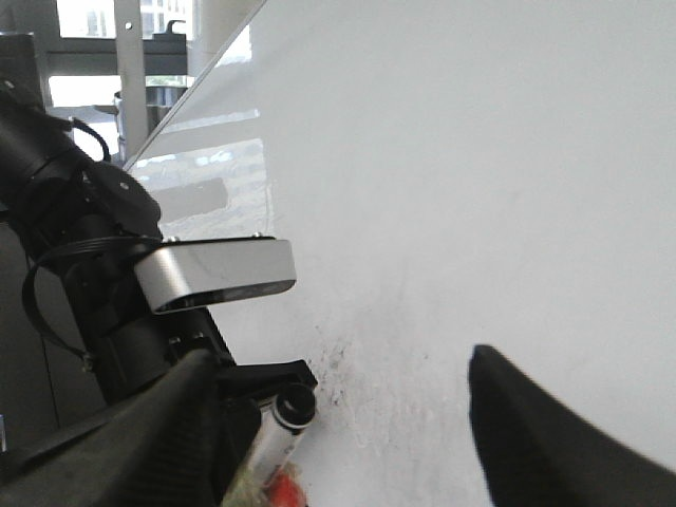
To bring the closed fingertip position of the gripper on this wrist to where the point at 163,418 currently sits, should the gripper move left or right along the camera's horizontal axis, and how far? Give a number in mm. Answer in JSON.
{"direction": "left", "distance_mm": 34}

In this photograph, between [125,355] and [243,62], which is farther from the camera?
[243,62]

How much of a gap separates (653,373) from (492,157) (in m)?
0.182

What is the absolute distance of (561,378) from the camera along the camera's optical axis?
0.918 ft

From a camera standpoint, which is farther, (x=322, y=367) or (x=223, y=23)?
(x=223, y=23)

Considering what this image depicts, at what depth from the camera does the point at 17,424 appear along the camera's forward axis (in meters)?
1.003

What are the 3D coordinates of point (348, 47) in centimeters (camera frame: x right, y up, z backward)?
(0.7, 22.2, -59.1)

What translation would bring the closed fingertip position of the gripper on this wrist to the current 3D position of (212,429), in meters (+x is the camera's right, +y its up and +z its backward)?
(-0.061, -0.055, -0.125)

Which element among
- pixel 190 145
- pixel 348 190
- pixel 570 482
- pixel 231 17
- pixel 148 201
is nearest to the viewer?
pixel 570 482

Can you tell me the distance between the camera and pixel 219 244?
241 millimetres

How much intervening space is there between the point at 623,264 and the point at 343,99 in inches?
13.49

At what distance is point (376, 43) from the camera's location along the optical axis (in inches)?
21.76

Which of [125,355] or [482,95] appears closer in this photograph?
[125,355]

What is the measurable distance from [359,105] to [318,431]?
31.6 centimetres

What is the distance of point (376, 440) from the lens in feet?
1.089

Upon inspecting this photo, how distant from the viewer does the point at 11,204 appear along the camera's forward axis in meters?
0.305

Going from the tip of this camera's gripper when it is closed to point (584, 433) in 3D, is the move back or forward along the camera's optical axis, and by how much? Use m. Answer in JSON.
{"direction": "back", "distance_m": 0.038}

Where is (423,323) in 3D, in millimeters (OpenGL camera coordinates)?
(55, -55, -353)

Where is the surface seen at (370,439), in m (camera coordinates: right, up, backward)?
(0.018, -0.127, -0.335)

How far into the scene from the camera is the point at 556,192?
33.3cm

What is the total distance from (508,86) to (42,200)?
33.1cm

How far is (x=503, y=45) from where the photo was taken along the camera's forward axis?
0.423m

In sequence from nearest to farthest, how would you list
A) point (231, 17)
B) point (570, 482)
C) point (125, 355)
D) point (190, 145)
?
point (570, 482)
point (125, 355)
point (190, 145)
point (231, 17)

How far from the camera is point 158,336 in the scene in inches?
10.13

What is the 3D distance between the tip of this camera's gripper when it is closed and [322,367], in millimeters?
281

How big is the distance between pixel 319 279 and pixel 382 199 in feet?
0.285

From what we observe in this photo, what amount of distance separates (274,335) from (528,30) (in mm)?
323
